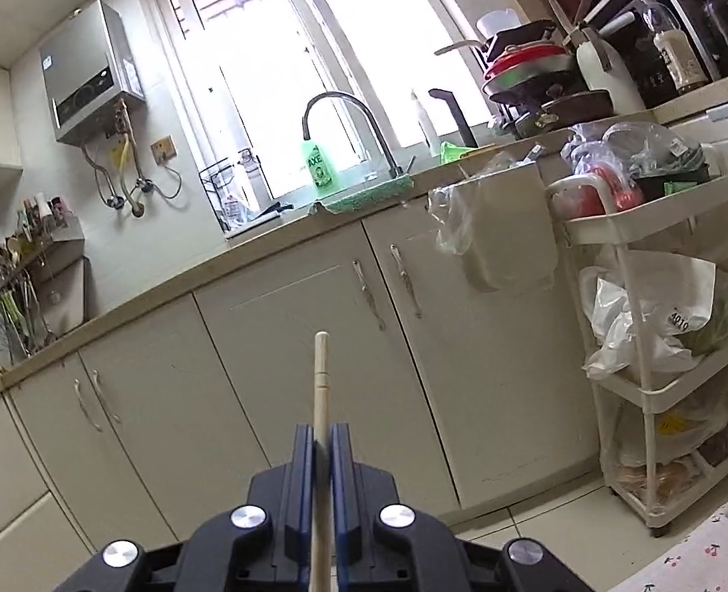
Q1. Which is farther away in this picture, the white trolley at (653,358) or pixel (87,299)?
A1. pixel (87,299)

Q2. distance from camera to pixel (213,77) (mm)?
A2. 1416 millimeters

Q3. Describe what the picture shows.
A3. A black gripper holds a thin wooden stick upright in a kitchen with pale cabinets, a tap by a bright window, stacked pans on the counter and a white shelf trolley full of bags.

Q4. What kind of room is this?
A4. A home kitchen

Q5. Compute the depth of pixel (226,294) in camera coordinates. Answer in mm.
A5. 811 millimeters

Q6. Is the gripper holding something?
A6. Yes, the gripper is holding a thin wooden stick.

